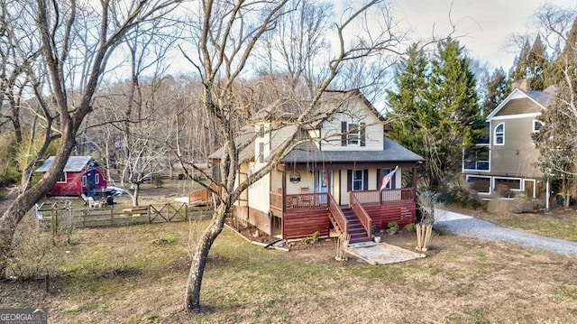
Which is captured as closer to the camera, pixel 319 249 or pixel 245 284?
pixel 245 284

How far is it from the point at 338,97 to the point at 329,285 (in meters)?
4.95

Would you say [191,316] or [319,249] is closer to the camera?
[191,316]

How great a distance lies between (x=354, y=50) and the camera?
6.85 m

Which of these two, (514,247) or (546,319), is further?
(514,247)

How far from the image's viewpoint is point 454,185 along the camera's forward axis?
2359cm

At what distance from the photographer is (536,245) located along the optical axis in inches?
508

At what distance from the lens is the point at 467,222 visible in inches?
690

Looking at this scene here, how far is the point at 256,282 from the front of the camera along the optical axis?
933cm

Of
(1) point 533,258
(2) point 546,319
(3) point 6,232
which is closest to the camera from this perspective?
(2) point 546,319

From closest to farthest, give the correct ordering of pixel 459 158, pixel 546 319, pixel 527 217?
pixel 546 319 < pixel 527 217 < pixel 459 158

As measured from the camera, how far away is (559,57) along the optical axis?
761 inches

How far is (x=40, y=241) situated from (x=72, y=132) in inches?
115

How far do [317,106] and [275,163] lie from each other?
300 cm

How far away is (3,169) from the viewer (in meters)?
25.6

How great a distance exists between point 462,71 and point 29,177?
2293cm

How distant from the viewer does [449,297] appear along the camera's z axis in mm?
8188

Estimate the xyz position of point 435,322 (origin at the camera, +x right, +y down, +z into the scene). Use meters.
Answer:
(2.99, 3.28, 6.93)

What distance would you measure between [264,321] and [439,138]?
19828 mm

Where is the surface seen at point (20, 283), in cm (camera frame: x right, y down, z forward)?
(-668, 303, 845)

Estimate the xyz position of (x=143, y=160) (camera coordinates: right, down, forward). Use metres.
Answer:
(-8.97, -0.11, 21.03)

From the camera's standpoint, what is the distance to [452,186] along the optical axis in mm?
23562

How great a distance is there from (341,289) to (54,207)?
12821 millimetres
